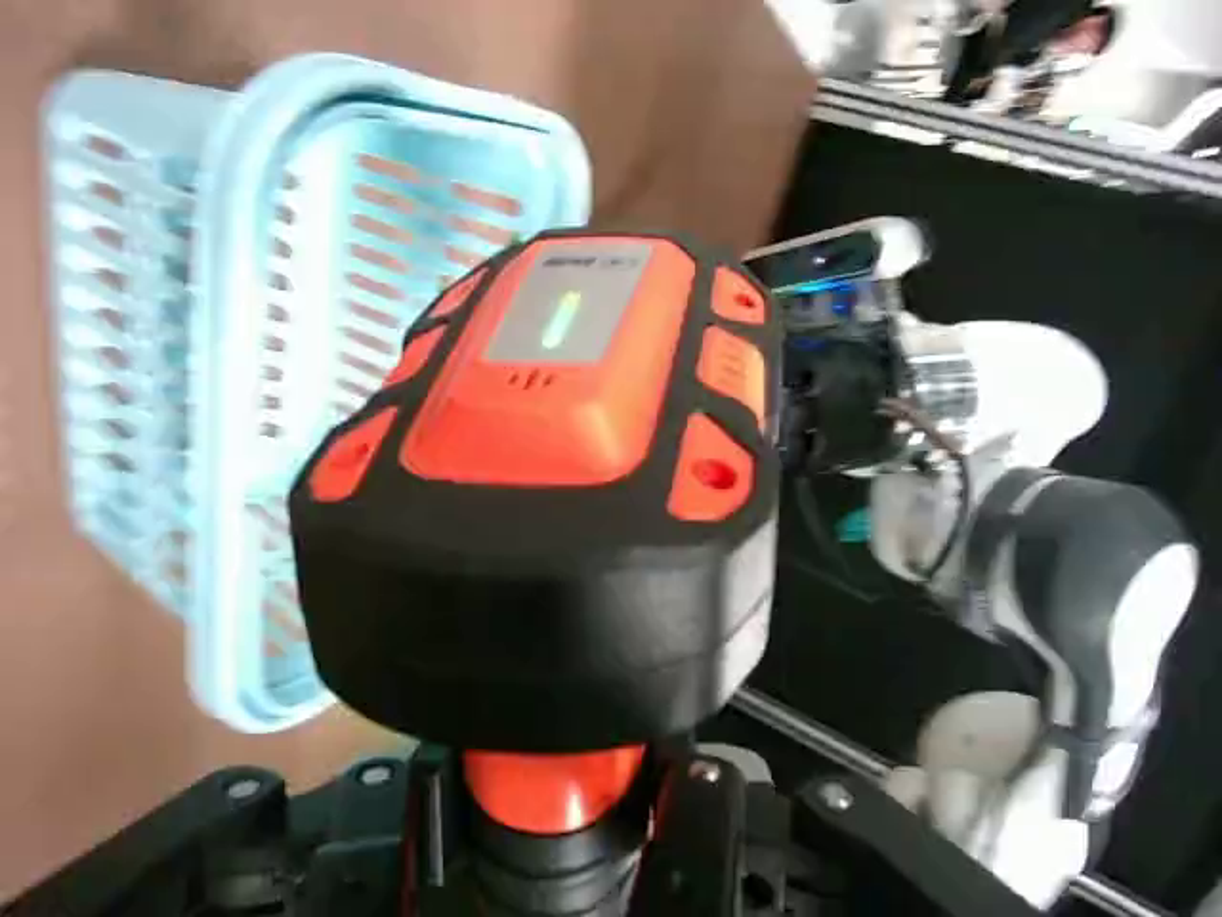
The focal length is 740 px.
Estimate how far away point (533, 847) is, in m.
0.11
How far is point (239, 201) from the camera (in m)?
0.25
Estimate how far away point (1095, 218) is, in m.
1.14
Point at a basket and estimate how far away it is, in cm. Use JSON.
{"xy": [252, 239], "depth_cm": 25.8}
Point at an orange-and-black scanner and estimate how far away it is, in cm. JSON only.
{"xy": [537, 530], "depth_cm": 8.1}
